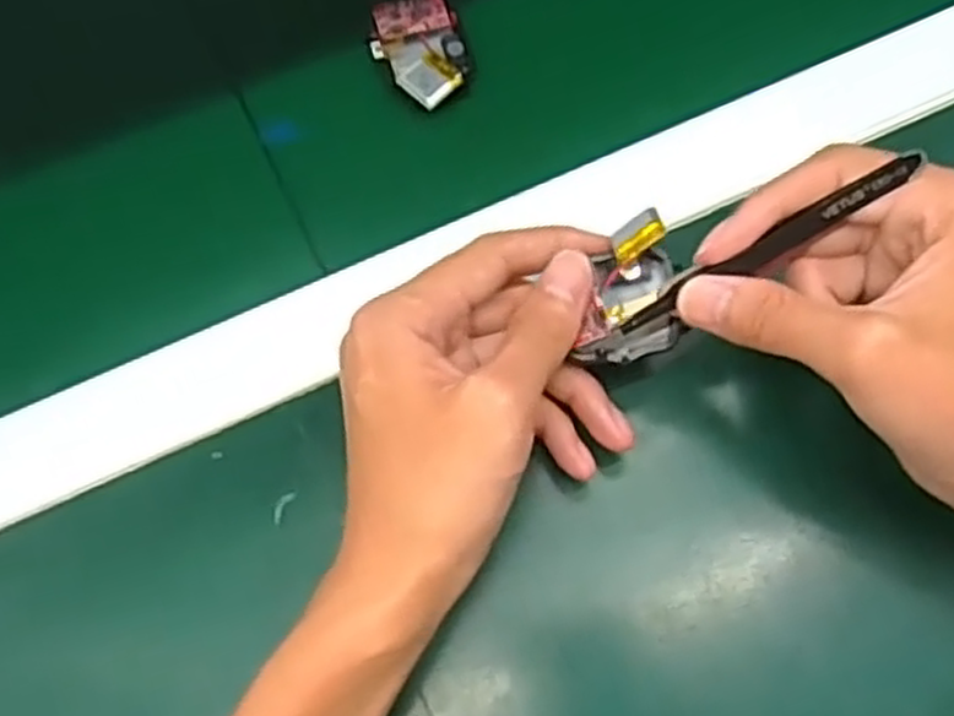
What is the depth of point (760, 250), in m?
0.294
